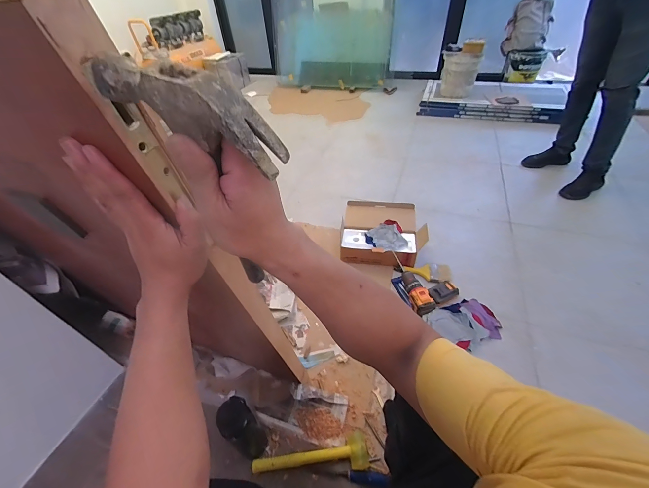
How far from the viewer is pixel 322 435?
0.836m

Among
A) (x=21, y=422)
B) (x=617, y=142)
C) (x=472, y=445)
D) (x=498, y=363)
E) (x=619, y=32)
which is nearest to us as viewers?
(x=472, y=445)

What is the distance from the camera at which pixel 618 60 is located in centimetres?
122.7

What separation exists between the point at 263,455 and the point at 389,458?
35.5cm

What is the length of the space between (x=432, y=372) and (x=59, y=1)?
1.345 feet

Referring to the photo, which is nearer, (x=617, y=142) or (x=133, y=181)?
(x=133, y=181)

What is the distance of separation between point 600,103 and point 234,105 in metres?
2.015

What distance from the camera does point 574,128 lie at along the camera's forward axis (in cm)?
164.3

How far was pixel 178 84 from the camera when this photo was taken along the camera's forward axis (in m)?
0.164

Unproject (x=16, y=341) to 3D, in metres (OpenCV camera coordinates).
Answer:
(-0.803, 0.254, 0.747)

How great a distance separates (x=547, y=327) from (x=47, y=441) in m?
1.639

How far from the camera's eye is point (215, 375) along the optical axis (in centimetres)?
96.9

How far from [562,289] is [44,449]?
1.886 m

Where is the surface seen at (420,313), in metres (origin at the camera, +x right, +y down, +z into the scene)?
(0.294, 0.213, 0.881)

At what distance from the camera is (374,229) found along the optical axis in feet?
4.280

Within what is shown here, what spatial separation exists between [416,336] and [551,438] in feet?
0.471

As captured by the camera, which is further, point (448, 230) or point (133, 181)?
point (448, 230)

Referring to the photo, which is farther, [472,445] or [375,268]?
[375,268]

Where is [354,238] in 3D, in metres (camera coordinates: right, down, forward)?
(0.139, -0.026, 1.318)

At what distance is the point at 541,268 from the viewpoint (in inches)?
47.55

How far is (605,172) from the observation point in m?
1.368

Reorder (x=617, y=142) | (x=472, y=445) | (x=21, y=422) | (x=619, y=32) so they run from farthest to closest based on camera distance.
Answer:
(x=617, y=142) → (x=619, y=32) → (x=21, y=422) → (x=472, y=445)

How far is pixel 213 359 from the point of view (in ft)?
3.155
